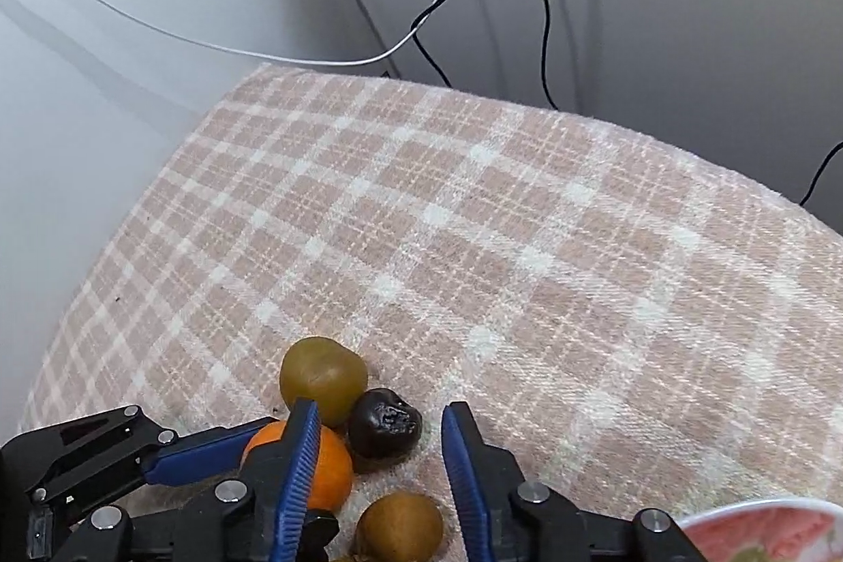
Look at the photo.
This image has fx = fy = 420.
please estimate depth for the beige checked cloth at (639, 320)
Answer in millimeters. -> 127
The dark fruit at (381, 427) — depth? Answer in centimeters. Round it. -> 13
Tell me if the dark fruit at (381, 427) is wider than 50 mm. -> No
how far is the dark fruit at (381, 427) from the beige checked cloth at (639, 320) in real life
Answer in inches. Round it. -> 4
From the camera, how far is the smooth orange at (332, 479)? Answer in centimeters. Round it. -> 13
